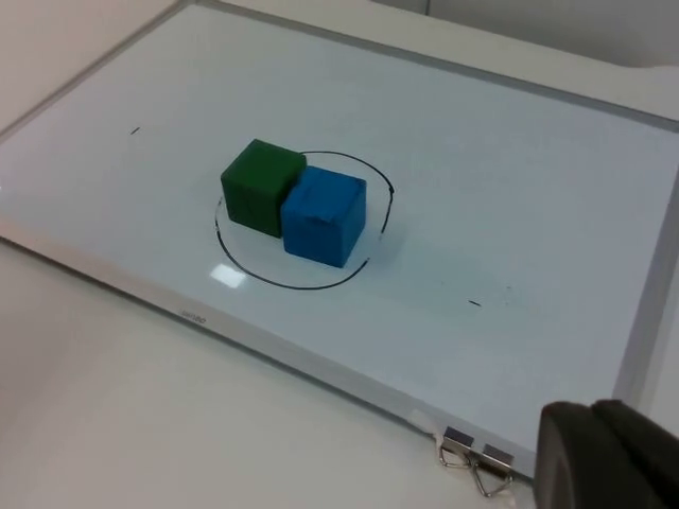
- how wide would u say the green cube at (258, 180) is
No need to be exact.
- about 51 millimeters
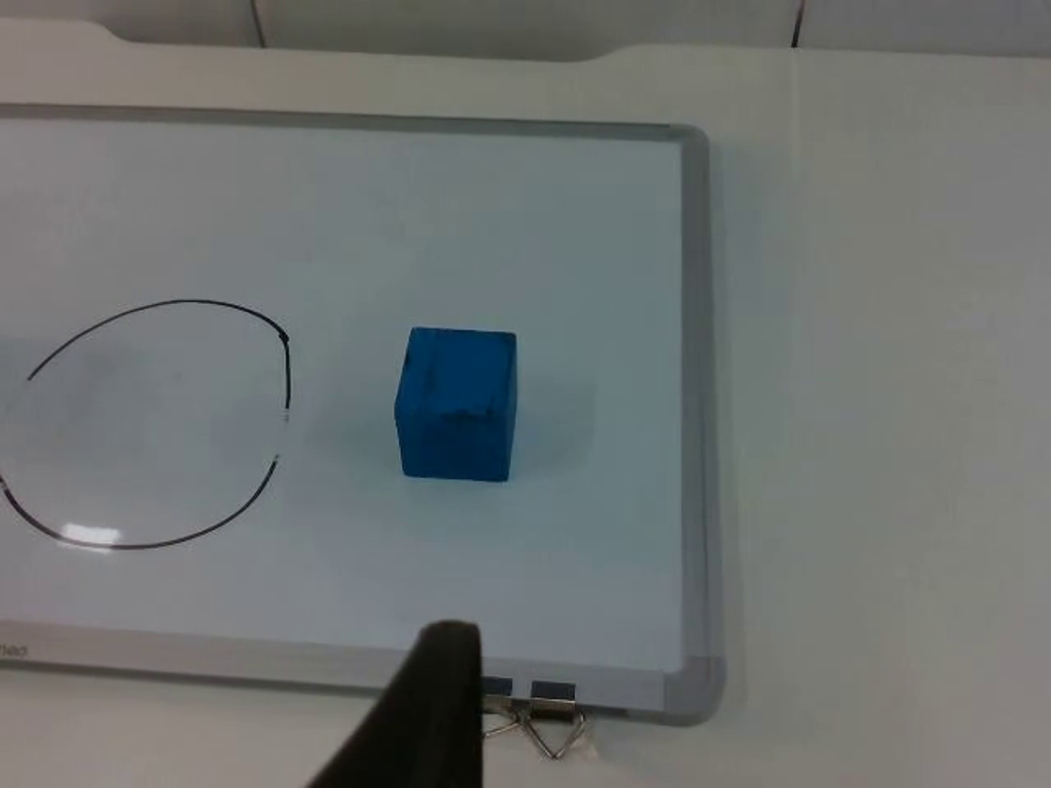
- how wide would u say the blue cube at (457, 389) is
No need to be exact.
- about 50 millimeters
